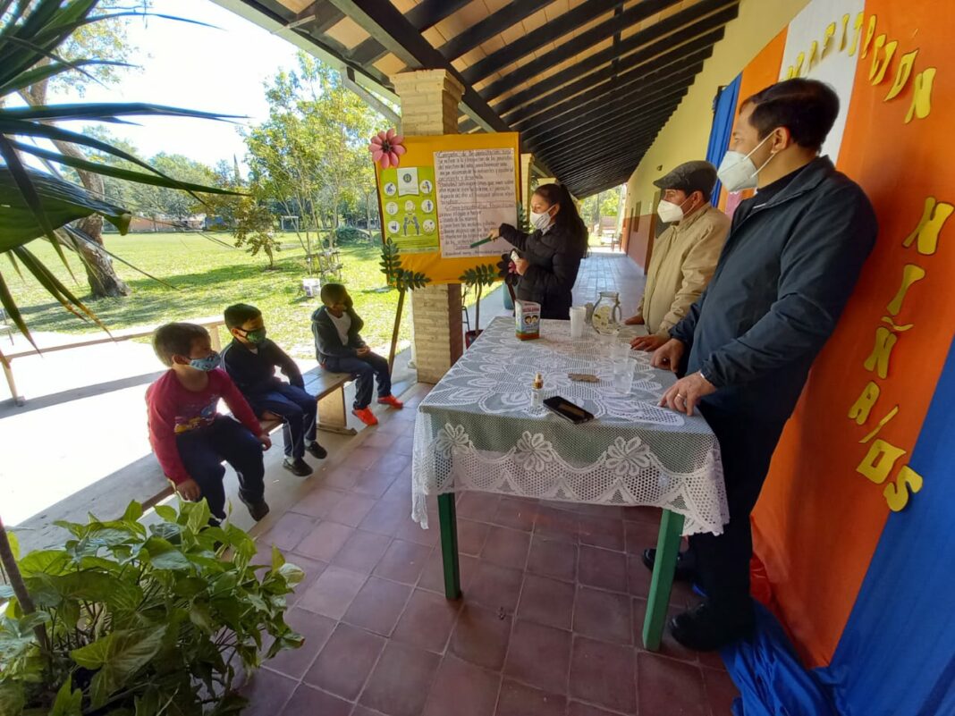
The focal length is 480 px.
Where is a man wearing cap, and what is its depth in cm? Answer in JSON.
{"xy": [681, 251], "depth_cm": 199.0}
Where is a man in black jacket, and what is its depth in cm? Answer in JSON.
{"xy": [762, 324], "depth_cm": 125.6}
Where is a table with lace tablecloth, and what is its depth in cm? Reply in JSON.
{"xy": [561, 450], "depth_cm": 136.7}
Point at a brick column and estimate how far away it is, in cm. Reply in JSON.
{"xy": [432, 302], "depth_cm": 351.6}
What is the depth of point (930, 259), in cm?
119.4
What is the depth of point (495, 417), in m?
1.386
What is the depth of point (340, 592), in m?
1.819
